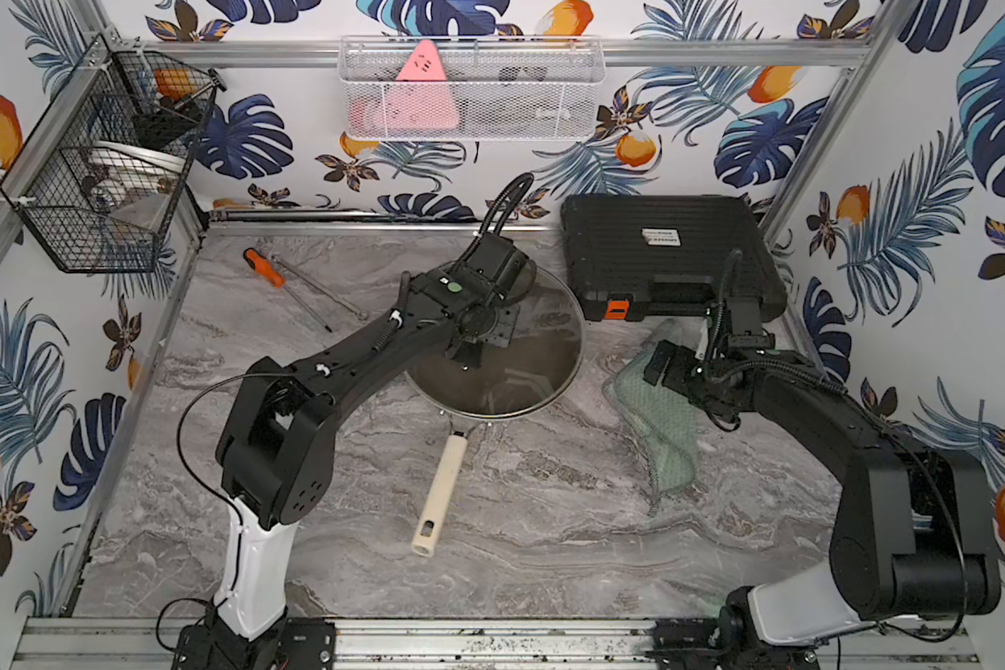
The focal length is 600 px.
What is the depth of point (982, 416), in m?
0.755
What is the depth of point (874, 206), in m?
0.958
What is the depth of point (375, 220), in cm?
131.0
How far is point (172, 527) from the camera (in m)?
0.866
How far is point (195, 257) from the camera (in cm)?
124.6
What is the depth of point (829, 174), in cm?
110.3
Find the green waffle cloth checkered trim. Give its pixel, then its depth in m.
(665, 422), 0.944 m
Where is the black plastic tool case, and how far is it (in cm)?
(642, 255), 111.3 cm
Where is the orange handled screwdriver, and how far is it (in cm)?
(252, 257), 116.2 cm
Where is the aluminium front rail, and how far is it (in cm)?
(55, 654), 77.5 cm
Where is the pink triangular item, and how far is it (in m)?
(420, 95), 0.932 m
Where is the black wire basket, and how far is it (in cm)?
(97, 184), 85.9 cm
